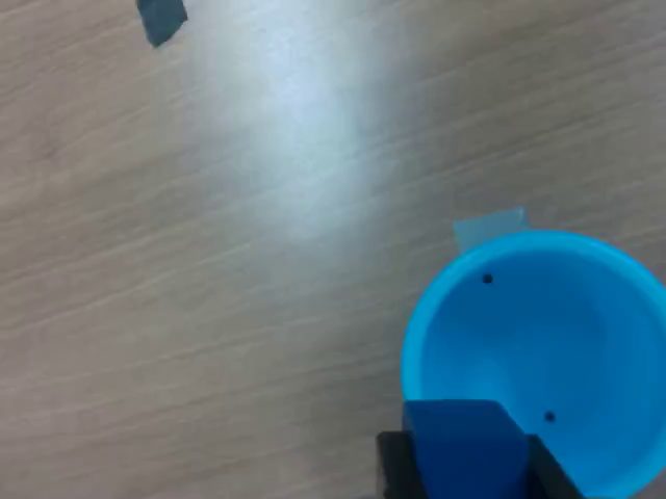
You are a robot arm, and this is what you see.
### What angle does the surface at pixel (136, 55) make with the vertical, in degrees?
90

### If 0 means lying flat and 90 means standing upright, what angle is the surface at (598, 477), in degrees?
89

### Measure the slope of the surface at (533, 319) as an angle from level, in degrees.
3

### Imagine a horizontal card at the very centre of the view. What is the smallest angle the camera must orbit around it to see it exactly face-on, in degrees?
9

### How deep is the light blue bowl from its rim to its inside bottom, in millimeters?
68

